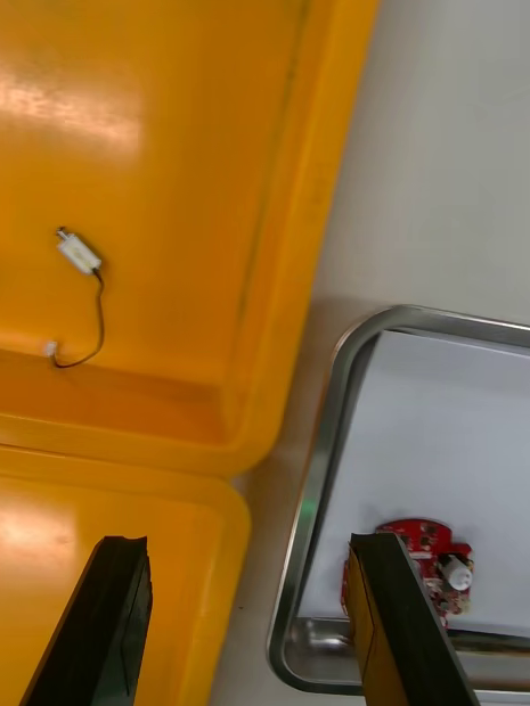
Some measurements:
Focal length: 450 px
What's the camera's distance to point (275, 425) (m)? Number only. 0.202
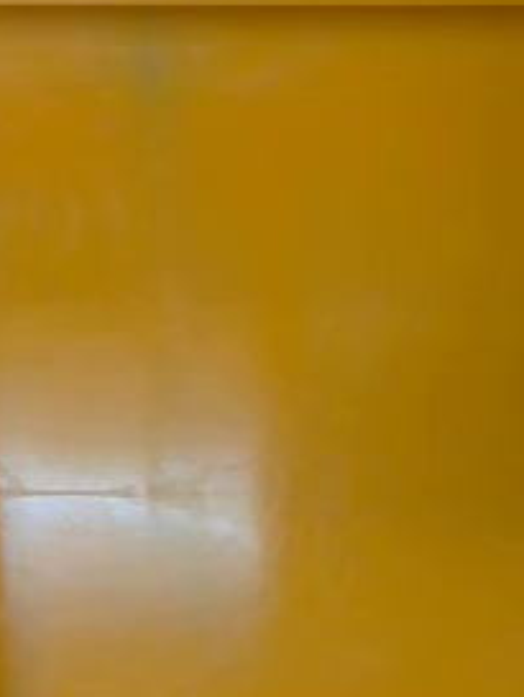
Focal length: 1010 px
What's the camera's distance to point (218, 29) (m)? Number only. 0.213
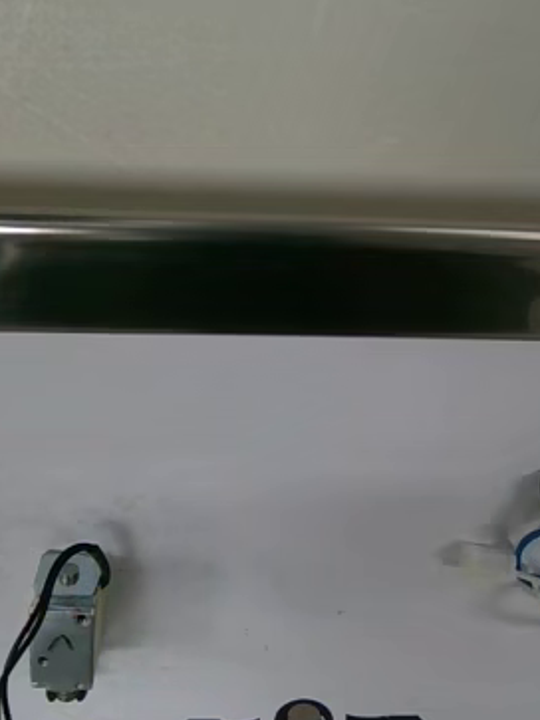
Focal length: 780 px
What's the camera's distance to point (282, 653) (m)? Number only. 0.143
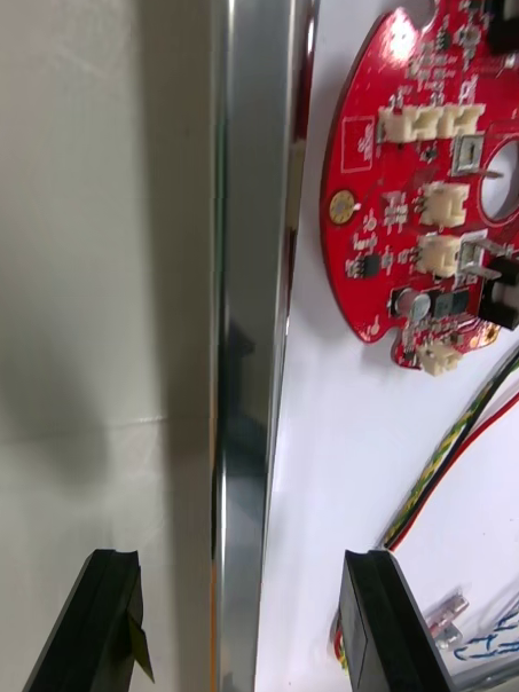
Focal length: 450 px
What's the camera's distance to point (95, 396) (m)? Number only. 0.107
